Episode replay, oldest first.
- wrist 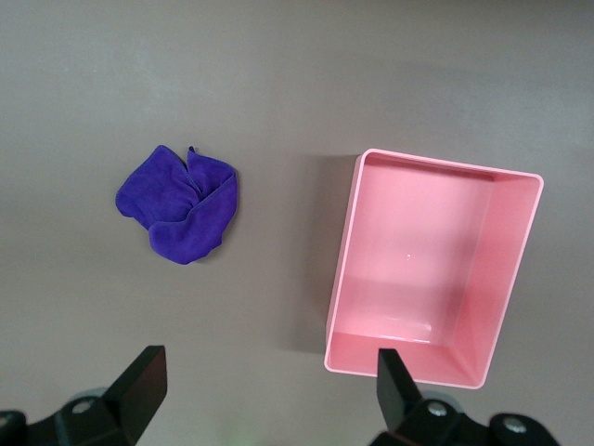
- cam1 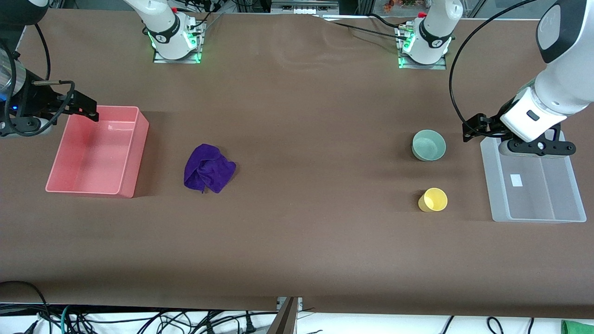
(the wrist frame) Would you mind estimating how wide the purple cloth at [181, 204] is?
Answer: 16.6 cm
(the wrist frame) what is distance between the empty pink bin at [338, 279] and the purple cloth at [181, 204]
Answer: 26.1 cm
